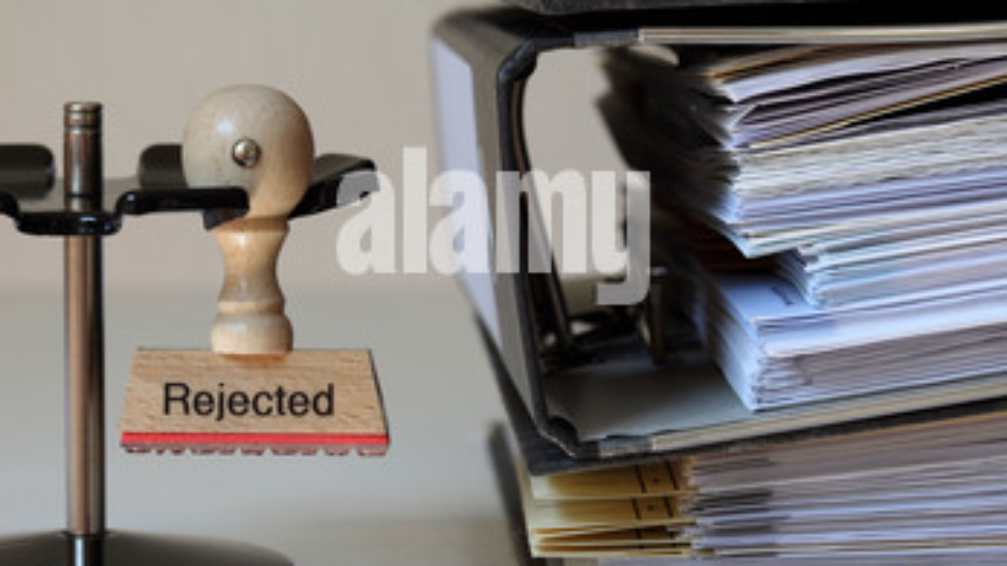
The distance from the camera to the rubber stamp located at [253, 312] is 83.2 cm.
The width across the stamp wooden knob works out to 2.8 cm.
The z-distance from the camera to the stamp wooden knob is 82.7 cm.
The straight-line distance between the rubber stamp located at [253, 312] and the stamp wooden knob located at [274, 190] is 3.2 cm.
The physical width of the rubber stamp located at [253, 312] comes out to 5.8 cm.
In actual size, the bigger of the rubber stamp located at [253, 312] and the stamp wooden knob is the rubber stamp.
